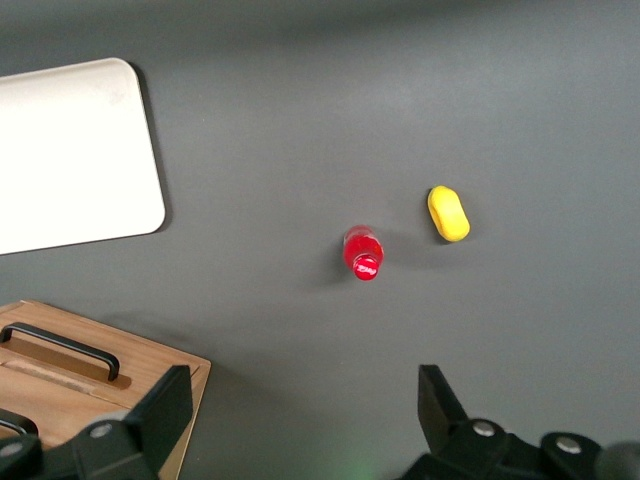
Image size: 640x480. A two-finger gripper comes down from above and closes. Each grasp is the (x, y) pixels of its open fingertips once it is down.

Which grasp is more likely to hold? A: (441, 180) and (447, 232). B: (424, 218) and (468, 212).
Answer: B

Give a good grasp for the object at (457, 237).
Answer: [[423, 217], [466, 209]]

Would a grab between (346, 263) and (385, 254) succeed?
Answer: Yes

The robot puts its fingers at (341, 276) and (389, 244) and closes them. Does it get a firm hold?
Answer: Yes

